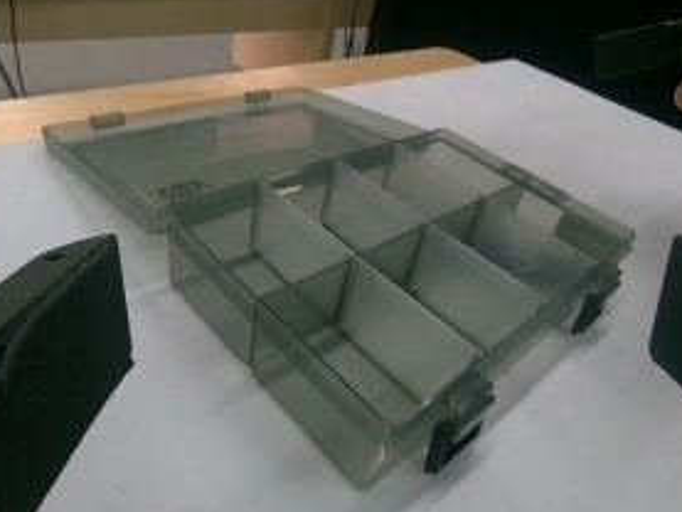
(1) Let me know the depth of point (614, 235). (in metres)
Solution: 0.273 m
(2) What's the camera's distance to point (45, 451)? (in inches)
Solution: 2.7 in
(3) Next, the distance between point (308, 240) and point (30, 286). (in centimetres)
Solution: 16.7 cm
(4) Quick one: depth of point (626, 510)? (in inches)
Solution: 7.7 in
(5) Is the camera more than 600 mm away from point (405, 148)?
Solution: No
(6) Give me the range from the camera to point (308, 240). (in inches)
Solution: 9.1 in
